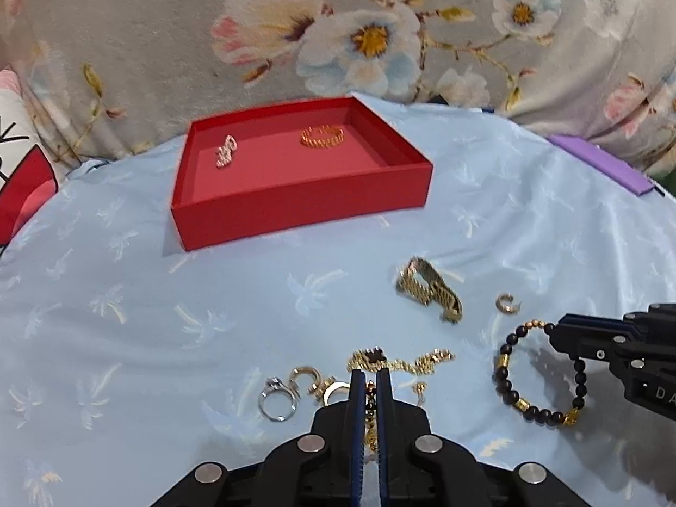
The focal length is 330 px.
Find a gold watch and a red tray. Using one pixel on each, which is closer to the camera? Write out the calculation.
Gold watch: at (430, 289), depth ≈ 23.0 cm
Red tray: at (305, 213), depth ≈ 28.6 cm
Compare the depths: 23.0 < 28.6
Closer: gold watch
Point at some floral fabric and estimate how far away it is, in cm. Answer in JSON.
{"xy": [370, 20], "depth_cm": 41.6}
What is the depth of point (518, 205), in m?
0.353
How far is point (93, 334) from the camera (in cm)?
18.7
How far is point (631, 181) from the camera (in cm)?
49.7
